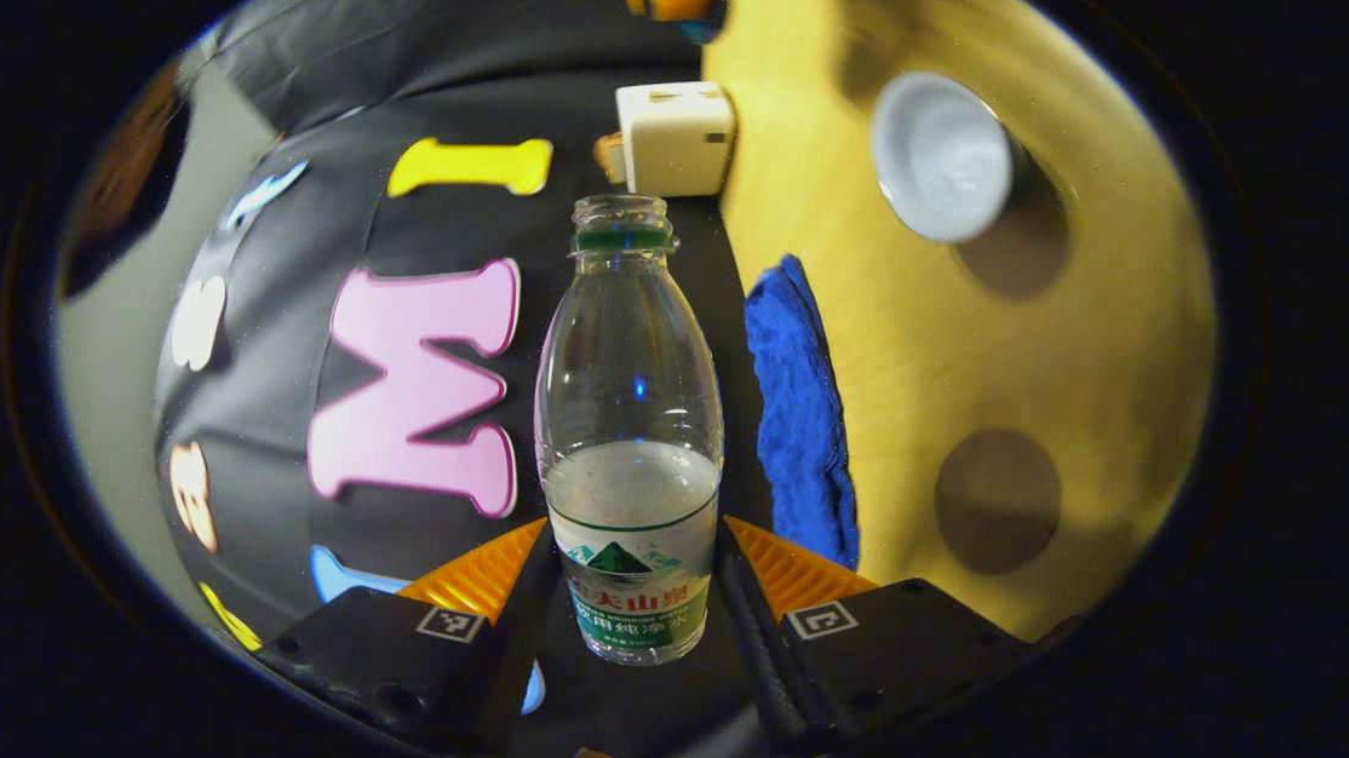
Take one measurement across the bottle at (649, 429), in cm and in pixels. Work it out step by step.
True size ≈ 5.5 cm
Edges: (534, 429), (722, 429)
Size in the image = 722 − 534 = 188 px
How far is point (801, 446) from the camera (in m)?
0.320
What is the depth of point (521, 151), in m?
0.599
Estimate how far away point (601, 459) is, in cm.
10.2
